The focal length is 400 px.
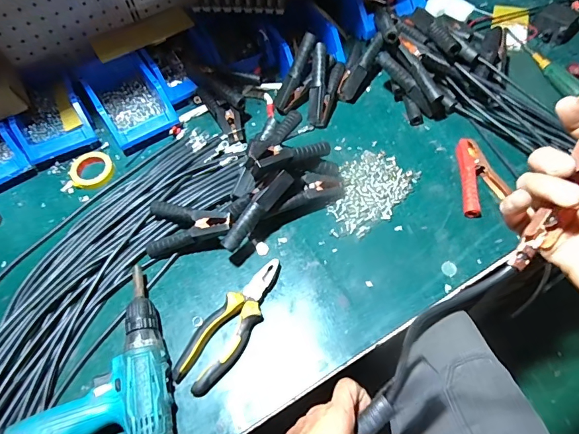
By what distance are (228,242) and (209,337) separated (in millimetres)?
128

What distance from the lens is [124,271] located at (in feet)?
1.988

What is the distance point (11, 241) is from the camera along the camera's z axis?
2.115ft

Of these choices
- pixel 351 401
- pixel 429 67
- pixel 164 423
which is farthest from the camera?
pixel 429 67

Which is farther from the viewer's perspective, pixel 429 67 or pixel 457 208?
pixel 429 67

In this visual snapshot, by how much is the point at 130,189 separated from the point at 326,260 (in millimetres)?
344

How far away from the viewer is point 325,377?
20.25 inches

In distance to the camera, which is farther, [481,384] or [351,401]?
[481,384]

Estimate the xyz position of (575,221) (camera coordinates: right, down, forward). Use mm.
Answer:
(211, 4, 297)

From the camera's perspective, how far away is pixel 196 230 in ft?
1.899

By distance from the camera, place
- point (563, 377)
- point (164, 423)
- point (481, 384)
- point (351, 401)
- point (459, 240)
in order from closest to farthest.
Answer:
point (351, 401) → point (164, 423) → point (481, 384) → point (459, 240) → point (563, 377)

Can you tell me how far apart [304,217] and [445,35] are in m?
0.375

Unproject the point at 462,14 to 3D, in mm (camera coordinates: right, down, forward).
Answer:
(348, -408, 809)

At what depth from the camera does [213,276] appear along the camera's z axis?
59.6 cm

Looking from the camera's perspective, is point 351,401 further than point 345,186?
No

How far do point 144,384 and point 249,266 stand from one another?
20.7cm

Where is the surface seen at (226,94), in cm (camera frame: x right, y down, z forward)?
(-11.0, -21.4, 70.2)

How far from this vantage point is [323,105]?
71.1 centimetres

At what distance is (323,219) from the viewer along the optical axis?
629mm

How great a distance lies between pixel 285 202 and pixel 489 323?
0.940m

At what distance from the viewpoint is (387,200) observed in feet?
2.062

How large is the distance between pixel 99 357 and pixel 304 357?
276 mm

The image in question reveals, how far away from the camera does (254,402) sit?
0.504 metres
